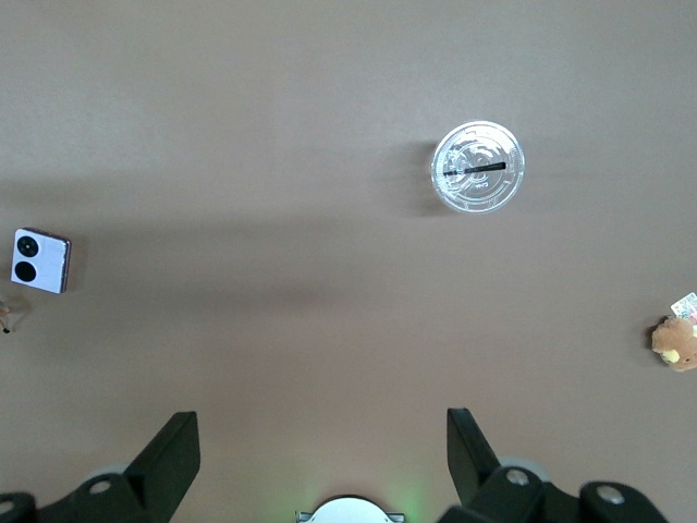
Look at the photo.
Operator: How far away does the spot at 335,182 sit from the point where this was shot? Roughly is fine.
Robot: approximately 60 cm
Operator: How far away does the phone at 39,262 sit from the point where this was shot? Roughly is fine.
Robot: approximately 62 cm
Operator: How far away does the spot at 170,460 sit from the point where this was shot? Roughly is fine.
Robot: approximately 13 cm
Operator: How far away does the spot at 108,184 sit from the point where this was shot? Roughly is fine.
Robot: approximately 61 cm
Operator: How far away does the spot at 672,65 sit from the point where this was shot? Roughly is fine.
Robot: approximately 54 cm
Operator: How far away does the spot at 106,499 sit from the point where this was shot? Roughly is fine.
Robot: approximately 10 cm
